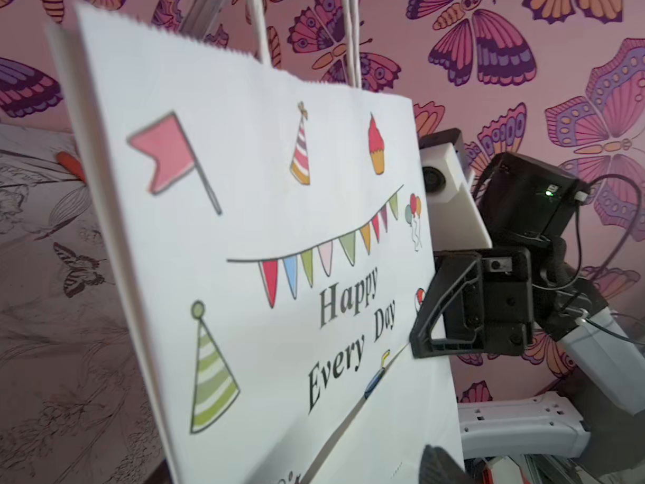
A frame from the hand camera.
Question: What's the 3D distance the point at (408, 243) to the point at (353, 277)? Write numbers in words.
Answer: Eight centimetres

Question: How far is the point at (434, 137) from me, looking through this camera? Write numbers in words.
Answer: Twenty-seven centimetres

Question: What's the camera's distance to the point at (89, 435)? Write numbers in words.
Answer: Thirty-two centimetres

Question: the depth at the point at (408, 243)? Write numbers in words.
Answer: Twenty-two centimetres

Question: How much further from the lens than the point at (232, 199) is the point at (349, 379)? Write numbers in words.
Answer: Seven centimetres

Question: In this photo, does the point at (493, 384) lie less than 140 centimetres from the point the shot was taken from? Return a boolean.
Answer: True

Question: How far away from the viewer does the point at (353, 277) sit? Write numbers in words.
Answer: Fifteen centimetres

